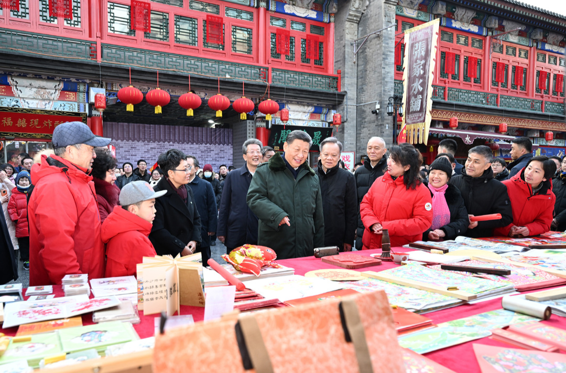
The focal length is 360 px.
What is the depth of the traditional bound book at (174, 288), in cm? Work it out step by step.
Edges: (137, 279), (203, 279)
Physical span ~ 26.0 cm
Apparent span = 203 - 137 = 66 px
Depth = focal length * physical span / apparent span = 360 * 26.0 / 66 = 141.8 cm
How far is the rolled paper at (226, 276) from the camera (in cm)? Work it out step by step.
Edges: (208, 259), (244, 289)
Physical span ~ 20.3 cm
Apparent span = sqrt((244 - 208)**2 + (289 - 259)**2) = 47 px
Depth = focal length * physical span / apparent span = 360 * 20.3 / 47 = 155.5 cm
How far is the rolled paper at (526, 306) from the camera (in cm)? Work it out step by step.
Edges: (501, 300), (551, 313)
Physical span ~ 20.2 cm
Apparent span = sqrt((551 - 501)**2 + (313 - 300)**2) = 52 px
Depth = focal length * physical span / apparent span = 360 * 20.2 / 52 = 139.8 cm
